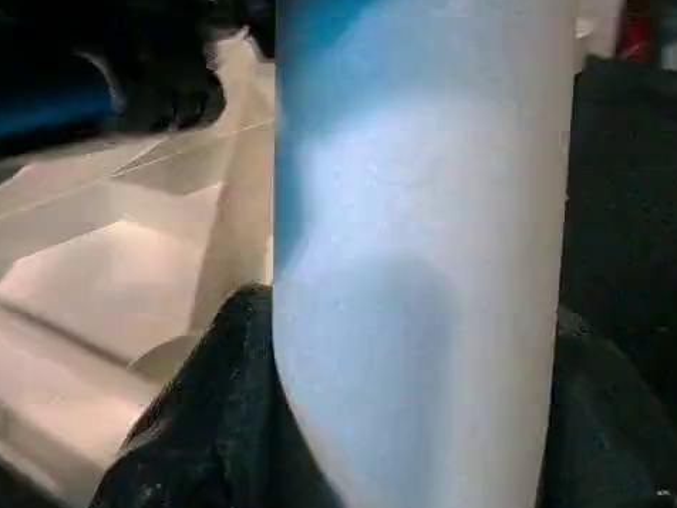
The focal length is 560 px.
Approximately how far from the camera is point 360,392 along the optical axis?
0.241ft

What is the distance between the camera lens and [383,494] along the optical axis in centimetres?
7.4

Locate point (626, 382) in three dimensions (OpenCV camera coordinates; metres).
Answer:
(0.038, 0.017, 0.072)

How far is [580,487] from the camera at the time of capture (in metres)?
0.070

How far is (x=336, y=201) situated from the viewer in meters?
0.076

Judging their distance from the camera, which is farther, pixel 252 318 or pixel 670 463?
pixel 252 318

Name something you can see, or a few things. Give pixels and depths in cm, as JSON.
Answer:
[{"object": "leg", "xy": [417, 282], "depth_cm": 7.2}]

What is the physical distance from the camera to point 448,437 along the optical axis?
7.2 cm

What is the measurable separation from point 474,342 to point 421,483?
0.020 m

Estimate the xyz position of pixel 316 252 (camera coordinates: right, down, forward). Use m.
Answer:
(-0.003, 0.000, 0.077)

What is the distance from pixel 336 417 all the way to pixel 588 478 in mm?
33

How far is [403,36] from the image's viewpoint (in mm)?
70

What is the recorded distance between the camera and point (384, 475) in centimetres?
7.3

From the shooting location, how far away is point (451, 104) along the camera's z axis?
0.229ft

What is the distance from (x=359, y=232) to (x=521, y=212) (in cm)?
2.1

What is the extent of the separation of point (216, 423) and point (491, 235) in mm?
41
